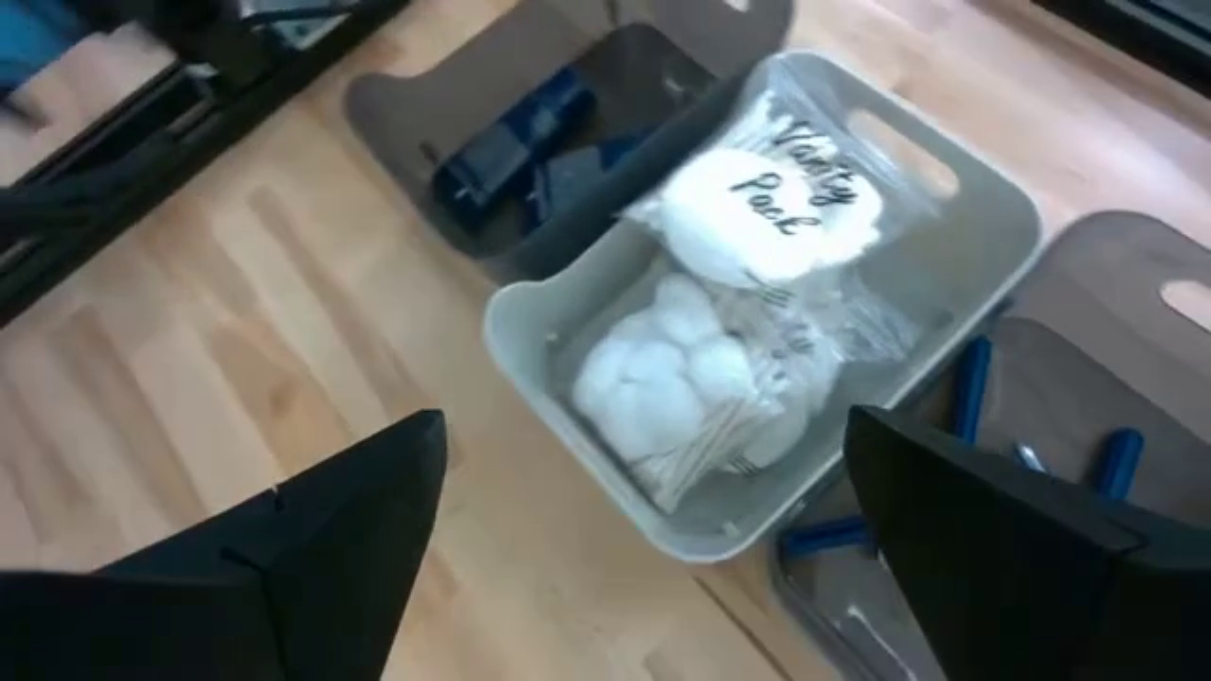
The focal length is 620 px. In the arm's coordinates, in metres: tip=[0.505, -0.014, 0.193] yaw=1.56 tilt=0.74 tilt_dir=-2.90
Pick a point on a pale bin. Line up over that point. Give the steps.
Pale bin: pixel (566, 434)
Spot straight below the gripper: (719, 517)
Gap right in the image ≈ -0.053 m
Gap up in the image ≈ 0.027 m
Image right, in the arm's axes = (cos(yaw), sin(yaw)) = (cos(1.56), sin(1.56)) = (0.011, 1.000)
Image up, in the arm's axes = (-sin(yaw), cos(yaw)) = (-1.000, 0.011)
Move = gap right × image right + gap up × image up = -0.053 × (0.011, 1.000) + 0.027 × (-1.000, 0.011) = (-0.028, -0.053) m
New position = tip + move = (0.505, -0.014) + (-0.028, -0.053) = (0.477, -0.067) m
Distance to move = √((-0.028)² + (-0.053)²) = 0.060 m
Already lined up (within 0.02 m)? 0.060 ≥ 0.02, so no
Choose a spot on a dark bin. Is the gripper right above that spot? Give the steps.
Dark bin: pixel (1117, 265)
Spot straight below the gripper: (719, 517)
Gap right in the image ≈ 0.162 m
Gap up in the image ≈ 0.090 m
Image right, in the arm's axes = (cos(yaw), sin(yaw)) = (cos(1.56), sin(1.56)) = (0.011, 1.000)
Image up, in the arm's axes = (-sin(yaw), cos(yaw)) = (-1.000, 0.011)
Move = gap right × image right + gap up × image up = 0.162 × (0.011, 1.000) + 0.090 × (-1.000, 0.011) = (-0.088, 0.163) m
New position = tip + move = (0.505, -0.014) + (-0.088, 0.163) = (0.417, 0.149) m
Distance to move = √((-0.088)² + 0.163²) = 0.185 m
Lined up (within 0.02 m)? 0.185 ≥ 0.02, so no
